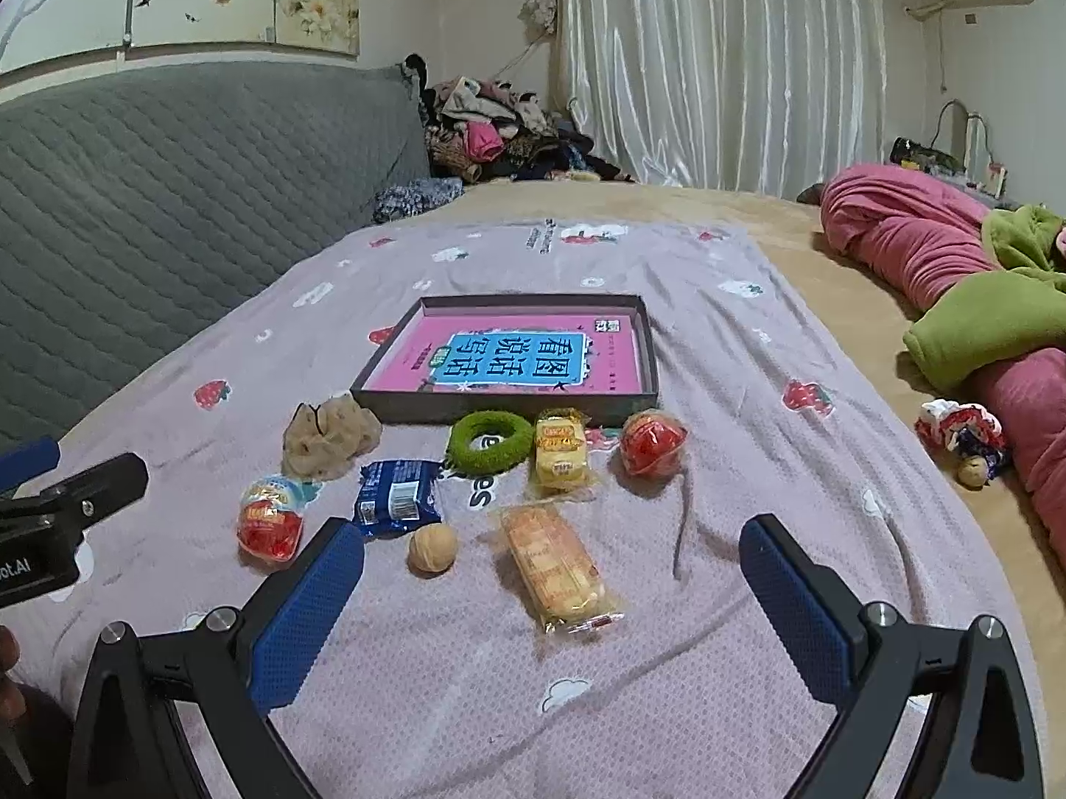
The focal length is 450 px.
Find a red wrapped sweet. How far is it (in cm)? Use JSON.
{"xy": [653, 442], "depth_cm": 31.7}
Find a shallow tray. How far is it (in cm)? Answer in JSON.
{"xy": [636, 346], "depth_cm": 52.1}
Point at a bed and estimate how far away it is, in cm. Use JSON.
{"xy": [742, 331], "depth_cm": 53.5}
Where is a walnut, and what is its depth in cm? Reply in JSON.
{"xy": [432, 548], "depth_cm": 26.7}
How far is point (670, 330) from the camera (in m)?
0.55
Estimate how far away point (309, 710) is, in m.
0.18
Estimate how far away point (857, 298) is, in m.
0.66
